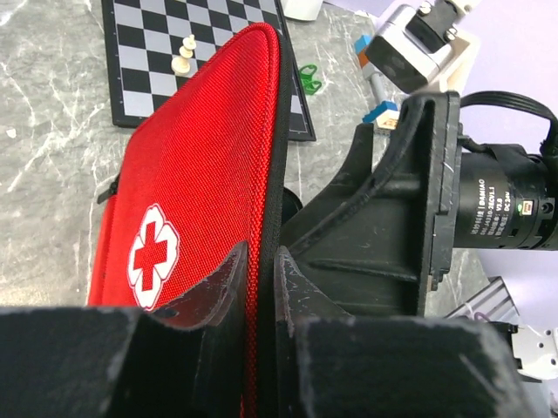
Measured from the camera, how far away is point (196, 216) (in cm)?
17.6

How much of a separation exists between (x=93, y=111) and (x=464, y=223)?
0.43 meters

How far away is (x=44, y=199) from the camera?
0.37 m

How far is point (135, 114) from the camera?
432 mm

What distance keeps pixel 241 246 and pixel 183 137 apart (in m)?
0.10

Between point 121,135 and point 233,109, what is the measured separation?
1.027 ft

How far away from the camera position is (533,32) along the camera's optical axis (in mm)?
632

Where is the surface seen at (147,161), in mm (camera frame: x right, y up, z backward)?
(-90, 35, -236)

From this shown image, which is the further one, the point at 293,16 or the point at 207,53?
the point at 293,16

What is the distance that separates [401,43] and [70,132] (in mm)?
383

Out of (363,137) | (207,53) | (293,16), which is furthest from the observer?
(293,16)

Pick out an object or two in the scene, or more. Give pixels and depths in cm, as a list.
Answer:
- white cross emblem (154, 257): 19.7 cm

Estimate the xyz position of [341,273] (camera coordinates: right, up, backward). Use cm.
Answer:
(3.0, -2.9, -16.0)

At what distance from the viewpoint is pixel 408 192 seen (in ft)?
0.48

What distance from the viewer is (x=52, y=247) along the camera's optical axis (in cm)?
35.9

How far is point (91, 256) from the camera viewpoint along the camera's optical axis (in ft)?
1.23

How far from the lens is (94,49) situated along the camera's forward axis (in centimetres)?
45.3

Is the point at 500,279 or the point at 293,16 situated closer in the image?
the point at 293,16
